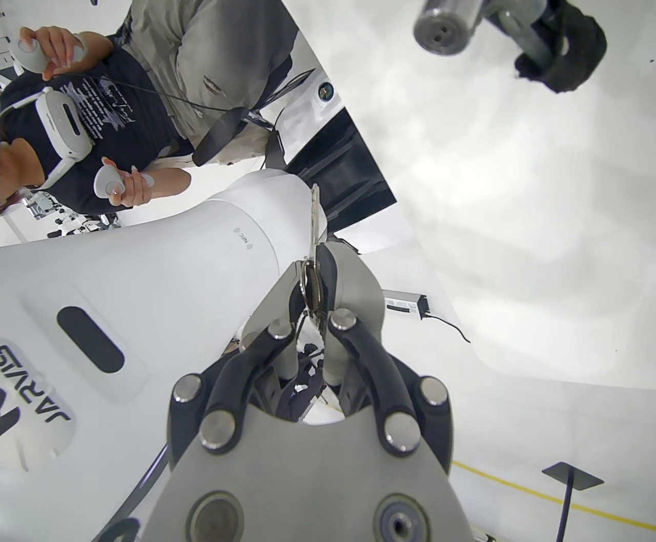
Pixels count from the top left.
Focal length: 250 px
The surface at (137,56) is further than the surface at (433,100) by how much? Tell me briefly.
Answer:
My estimate is 27.3 cm.
Of the two, the keyhole at (443,28) and the surface at (508,442), which one is farther back? Tell me briefly.
Answer:
The surface at (508,442) is the farther one.
Which object lies further away from the lens, the surface at (90,315) or the surface at (524,510)? Tell me briefly.
Answer:
The surface at (524,510), I'd say.
Estimate depth: the surface at (574,258). Tell me briefly.
Answer:
Its depth is about 29.7 cm.
